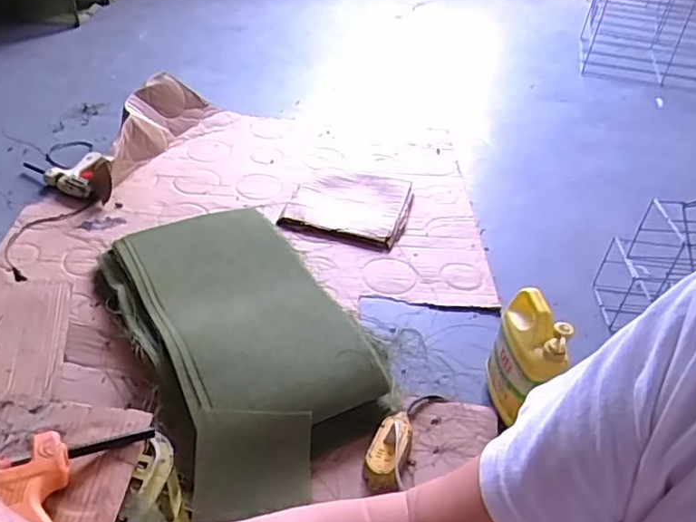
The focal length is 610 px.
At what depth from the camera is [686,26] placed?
244.2cm

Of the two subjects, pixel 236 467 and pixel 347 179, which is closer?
pixel 236 467

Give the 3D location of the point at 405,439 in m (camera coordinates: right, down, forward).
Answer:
(0.092, 0.287, 0.968)

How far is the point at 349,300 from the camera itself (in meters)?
1.254

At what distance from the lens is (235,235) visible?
124.4cm

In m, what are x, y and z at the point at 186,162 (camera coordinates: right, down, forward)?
(-0.430, -0.261, 1.597)

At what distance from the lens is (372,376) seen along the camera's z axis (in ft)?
3.360

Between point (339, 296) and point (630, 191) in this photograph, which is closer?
point (339, 296)

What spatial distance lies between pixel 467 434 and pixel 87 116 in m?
1.408

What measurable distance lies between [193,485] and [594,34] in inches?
91.09

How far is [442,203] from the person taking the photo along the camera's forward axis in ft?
5.107

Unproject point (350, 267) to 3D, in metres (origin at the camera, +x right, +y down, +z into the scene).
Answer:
(0.004, 0.015, 1.326)

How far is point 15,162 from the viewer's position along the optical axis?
1526 mm

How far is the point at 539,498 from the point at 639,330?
97 millimetres

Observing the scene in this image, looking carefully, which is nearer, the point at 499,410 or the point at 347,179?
the point at 499,410

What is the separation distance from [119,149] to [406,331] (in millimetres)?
839

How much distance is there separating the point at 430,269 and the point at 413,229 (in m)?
0.138

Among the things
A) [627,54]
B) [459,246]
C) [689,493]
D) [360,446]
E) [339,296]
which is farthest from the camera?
[627,54]

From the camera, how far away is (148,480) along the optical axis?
1.927 ft

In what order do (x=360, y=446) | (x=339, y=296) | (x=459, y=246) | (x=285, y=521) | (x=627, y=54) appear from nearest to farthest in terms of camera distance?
1. (x=285, y=521)
2. (x=360, y=446)
3. (x=339, y=296)
4. (x=459, y=246)
5. (x=627, y=54)

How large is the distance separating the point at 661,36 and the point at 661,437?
8.781ft

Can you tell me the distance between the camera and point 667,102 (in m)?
2.133

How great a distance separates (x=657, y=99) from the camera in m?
2.155
